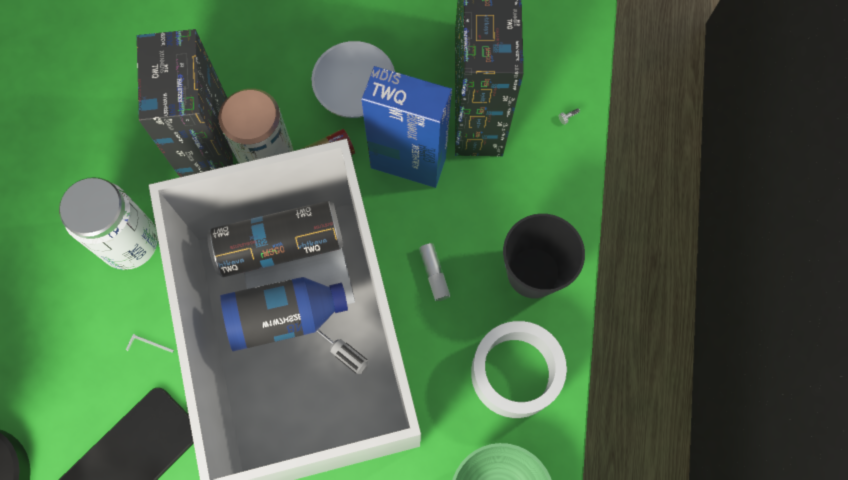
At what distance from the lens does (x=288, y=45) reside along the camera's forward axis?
1085 millimetres

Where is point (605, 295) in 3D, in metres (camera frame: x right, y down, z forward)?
(0.354, 0.108, 1.676)

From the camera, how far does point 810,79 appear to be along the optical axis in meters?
1.247

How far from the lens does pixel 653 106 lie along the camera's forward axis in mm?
1797

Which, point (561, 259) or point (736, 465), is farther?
point (736, 465)

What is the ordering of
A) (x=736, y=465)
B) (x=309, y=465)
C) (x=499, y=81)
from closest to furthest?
(x=309, y=465)
(x=499, y=81)
(x=736, y=465)

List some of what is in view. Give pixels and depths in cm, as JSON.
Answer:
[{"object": "cup", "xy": [542, 255], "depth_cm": 100.3}, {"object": "can", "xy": [274, 239], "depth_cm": 87.7}]

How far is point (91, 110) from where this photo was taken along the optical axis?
3.466 ft

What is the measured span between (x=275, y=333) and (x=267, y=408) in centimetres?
13.3

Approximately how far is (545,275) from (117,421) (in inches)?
19.94

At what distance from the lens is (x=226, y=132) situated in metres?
0.919

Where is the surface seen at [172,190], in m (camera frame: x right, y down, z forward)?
(-0.250, -0.049, 0.855)

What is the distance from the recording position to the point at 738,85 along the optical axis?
1.576m

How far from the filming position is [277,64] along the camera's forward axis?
42.41 inches

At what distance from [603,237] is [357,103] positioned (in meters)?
0.804

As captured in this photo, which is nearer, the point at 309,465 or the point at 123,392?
the point at 309,465

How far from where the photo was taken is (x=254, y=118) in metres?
0.922

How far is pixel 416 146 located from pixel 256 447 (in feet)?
1.217
